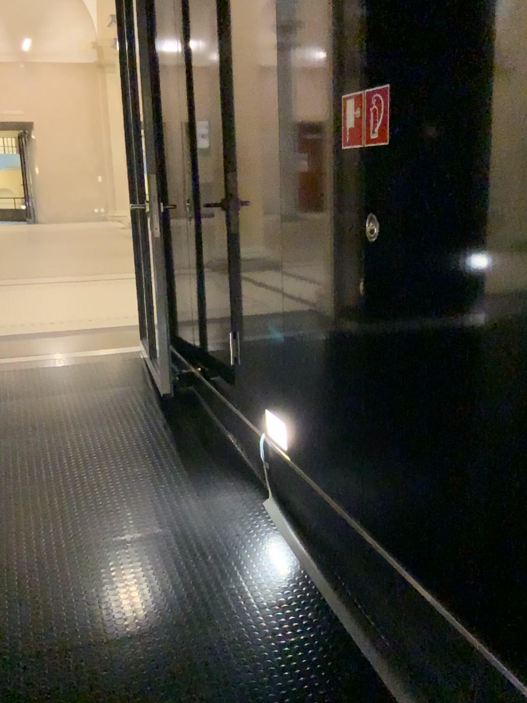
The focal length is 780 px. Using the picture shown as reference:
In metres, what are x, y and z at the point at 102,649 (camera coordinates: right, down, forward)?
(-0.49, 0.90, 2.36)

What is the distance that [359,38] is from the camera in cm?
217

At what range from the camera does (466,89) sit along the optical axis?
5.67 feet

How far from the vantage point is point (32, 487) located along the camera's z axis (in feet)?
11.4

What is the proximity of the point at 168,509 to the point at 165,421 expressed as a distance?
3.66ft

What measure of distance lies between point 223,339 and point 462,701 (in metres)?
2.82

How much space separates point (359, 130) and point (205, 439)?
2.18 metres

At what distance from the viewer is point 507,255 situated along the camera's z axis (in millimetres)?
1619

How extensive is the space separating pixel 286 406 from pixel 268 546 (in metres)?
0.61

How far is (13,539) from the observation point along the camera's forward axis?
2.99 m

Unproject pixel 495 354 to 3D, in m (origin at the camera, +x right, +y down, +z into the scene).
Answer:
(0.50, 0.01, 1.67)

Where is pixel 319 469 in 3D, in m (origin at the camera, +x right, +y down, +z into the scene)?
(0.21, 0.44, 2.92)

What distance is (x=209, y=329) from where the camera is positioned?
15.1 ft

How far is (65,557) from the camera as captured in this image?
2.87m

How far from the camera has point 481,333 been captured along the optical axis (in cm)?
170

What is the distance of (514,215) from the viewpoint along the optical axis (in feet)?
5.19
